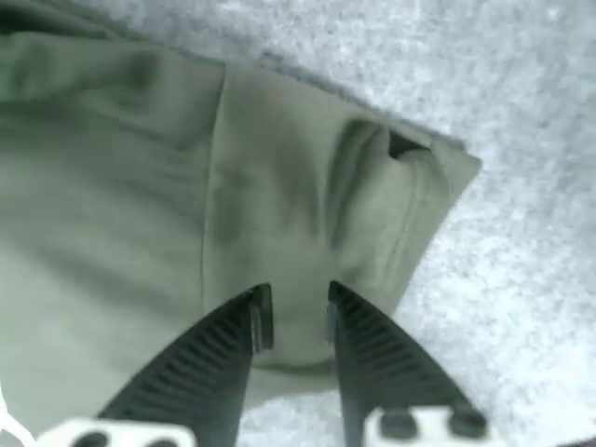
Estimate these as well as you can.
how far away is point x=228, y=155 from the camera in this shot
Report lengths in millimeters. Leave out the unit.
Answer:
132
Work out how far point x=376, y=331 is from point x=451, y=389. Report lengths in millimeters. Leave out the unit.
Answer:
25
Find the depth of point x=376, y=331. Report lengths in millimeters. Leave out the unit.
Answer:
108
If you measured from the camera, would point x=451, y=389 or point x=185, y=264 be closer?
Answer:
point x=451, y=389
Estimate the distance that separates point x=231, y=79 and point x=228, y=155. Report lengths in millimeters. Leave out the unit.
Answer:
23
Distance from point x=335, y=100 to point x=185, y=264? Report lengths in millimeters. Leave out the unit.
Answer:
80
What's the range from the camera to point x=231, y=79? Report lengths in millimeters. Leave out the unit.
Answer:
128
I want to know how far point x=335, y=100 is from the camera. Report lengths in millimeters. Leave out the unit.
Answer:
131
